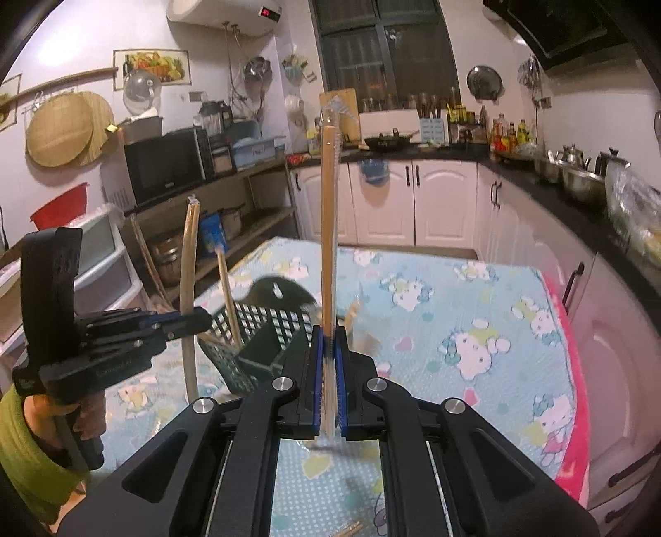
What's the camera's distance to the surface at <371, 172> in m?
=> 1.44m.
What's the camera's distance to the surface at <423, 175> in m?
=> 1.39m.
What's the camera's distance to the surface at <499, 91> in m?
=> 1.23m.
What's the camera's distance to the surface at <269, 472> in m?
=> 0.05m.
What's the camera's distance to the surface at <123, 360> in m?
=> 0.11m.
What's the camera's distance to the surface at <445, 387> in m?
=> 0.28m.
